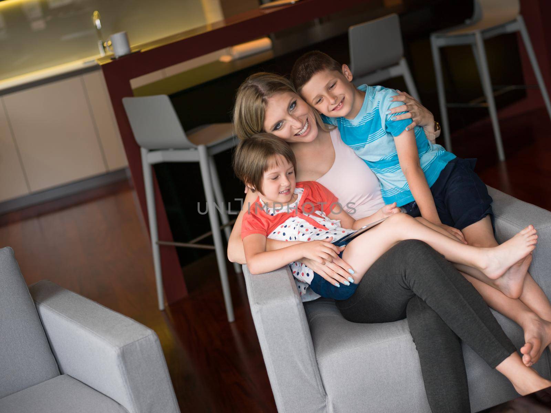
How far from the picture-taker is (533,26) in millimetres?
3666

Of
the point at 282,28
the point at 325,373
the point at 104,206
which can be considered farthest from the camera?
the point at 104,206

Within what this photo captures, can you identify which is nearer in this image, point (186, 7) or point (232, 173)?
point (232, 173)

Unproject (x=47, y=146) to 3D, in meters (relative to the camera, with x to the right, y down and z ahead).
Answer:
(-1.92, -0.50, 4.86)

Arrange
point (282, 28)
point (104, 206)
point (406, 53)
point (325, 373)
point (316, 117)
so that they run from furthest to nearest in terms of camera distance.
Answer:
point (104, 206) → point (406, 53) → point (282, 28) → point (316, 117) → point (325, 373)

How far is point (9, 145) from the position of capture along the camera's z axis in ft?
15.6

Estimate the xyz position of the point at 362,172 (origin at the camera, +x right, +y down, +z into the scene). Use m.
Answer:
(0.27, -0.11, 1.79)

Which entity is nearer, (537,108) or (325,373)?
(325,373)

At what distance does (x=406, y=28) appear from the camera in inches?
139

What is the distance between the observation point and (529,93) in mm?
3973

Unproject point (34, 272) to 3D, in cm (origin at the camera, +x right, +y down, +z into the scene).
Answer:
(-145, 40, 347)

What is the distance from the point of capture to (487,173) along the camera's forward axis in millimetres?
3250

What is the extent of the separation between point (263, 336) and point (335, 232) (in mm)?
397

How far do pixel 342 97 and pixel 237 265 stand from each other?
1335mm

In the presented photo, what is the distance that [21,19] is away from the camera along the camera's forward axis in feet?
16.6

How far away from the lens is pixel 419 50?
3625mm

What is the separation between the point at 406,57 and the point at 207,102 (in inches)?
56.9

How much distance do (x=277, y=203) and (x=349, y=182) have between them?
26cm

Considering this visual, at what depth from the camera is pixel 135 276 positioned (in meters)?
3.14

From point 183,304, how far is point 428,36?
225 cm

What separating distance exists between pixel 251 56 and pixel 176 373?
1.66m

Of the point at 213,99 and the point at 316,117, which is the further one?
the point at 213,99

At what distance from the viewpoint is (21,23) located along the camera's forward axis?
16.6 ft
